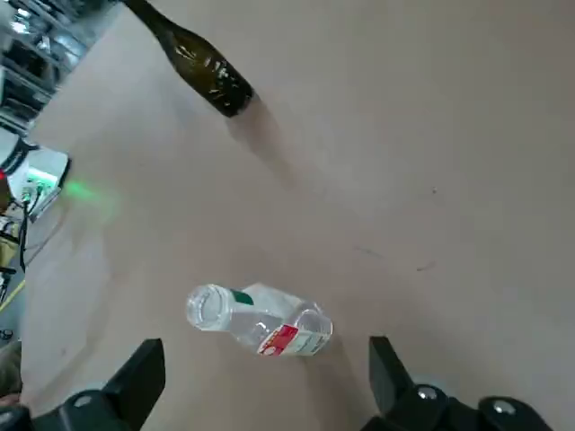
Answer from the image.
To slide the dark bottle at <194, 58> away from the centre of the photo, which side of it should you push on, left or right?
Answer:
Right
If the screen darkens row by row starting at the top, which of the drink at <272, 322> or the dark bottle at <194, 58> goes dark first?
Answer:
The dark bottle
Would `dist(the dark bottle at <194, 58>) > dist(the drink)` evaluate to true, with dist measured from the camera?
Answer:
Yes
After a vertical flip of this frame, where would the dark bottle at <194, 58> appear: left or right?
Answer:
Left
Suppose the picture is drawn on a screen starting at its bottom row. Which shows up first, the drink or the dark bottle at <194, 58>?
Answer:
The drink
